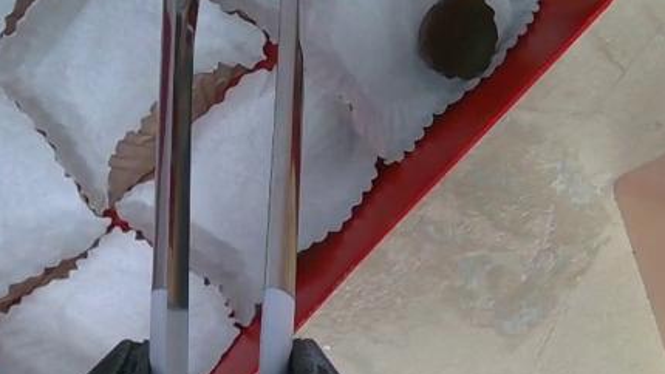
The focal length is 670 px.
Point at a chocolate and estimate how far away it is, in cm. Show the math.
Position in the image: (458, 30)
Edges: (418, 34), (497, 34)
Span in pixels = 497 - 418 = 79 px
Real span ≈ 2.7 cm
Depth = focal length · real span / span in pixels = 670 · 2.7 / 79 = 22.9 cm
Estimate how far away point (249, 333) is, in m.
0.25
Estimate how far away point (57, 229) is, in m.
0.25
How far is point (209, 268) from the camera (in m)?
0.26
